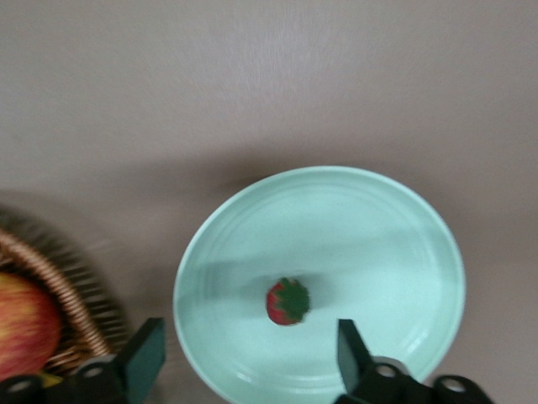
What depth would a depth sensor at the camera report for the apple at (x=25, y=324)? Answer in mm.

186 mm.

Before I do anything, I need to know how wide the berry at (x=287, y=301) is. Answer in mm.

33 mm.

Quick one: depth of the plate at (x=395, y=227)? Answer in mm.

225 mm.

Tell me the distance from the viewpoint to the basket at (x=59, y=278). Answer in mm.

199 mm.

